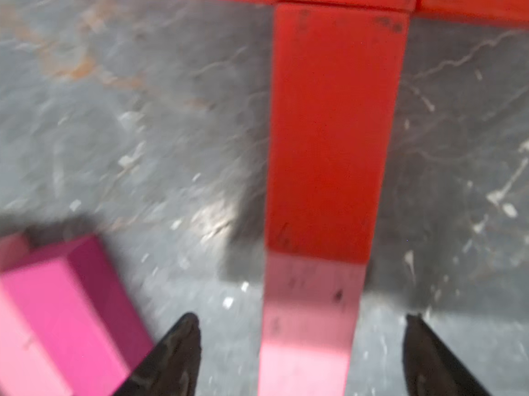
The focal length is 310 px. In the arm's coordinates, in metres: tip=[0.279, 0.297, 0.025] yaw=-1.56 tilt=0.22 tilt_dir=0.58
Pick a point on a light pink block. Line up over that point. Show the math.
Light pink block: at (303, 354)
Going straight down, the gripper lands at: (307, 328)
Offset right in the picture ≈ -0.001 m
Offset up in the picture ≈ -0.010 m
Picture right, in the arm's axes = (cos(yaw), sin(yaw)) = (cos(-1.56), sin(-1.56)) = (0.011, -1.000)
Picture up, in the arm's axes = (-sin(yaw), cos(yaw)) = (1.000, 0.011)
Move = offset right * picture right + offset up * picture up = -0.001 * (0.011, -1.000) + (-0.010) * (1.000, 0.011) = (-0.010, 0.001) m
Target = tip + move = (0.279, 0.297) + (-0.010, 0.001) = (0.269, 0.298) m
Length of the move = sqrt((-0.010)^2 + 0.001^2) = 0.010 m
Lined up before moving (within 0.02 m)? 0.010 < 0.02, so yes
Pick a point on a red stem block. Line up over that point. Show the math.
Red stem block: at (333, 126)
Going straight down, the gripper lands at: (307, 328)
Offset right in the picture ≈ 0.007 m
Offset up in the picture ≈ 0.060 m
Picture right, in the arm's axes = (cos(yaw), sin(yaw)) = (cos(-1.56), sin(-1.56)) = (0.011, -1.000)
Picture up, in the arm's axes = (-sin(yaw), cos(yaw)) = (1.000, 0.011)
Move = offset right * picture right + offset up * picture up = 0.007 * (0.011, -1.000) + 0.060 * (1.000, 0.011) = (0.060, -0.006) m
Target = tip + move = (0.279, 0.297) + (0.060, -0.006) = (0.339, 0.291) m
Length of the move = sqrt(0.060^2 + (-0.006)^2) = 0.060 m
Lined up before moving (within 0.02 m)? 0.060 >= 0.02, so no
